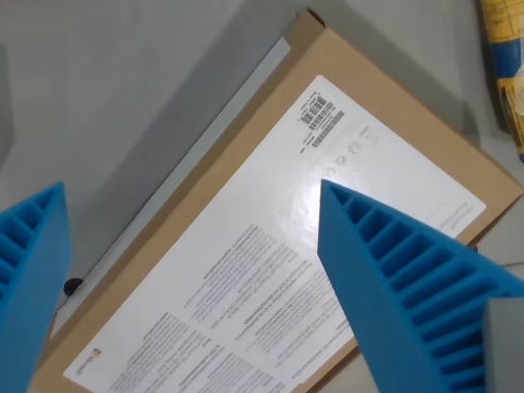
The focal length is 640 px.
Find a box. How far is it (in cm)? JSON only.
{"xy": [212, 326], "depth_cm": 39.5}
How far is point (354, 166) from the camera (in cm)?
34.9
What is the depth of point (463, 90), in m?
0.395
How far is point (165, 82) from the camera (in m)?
0.390
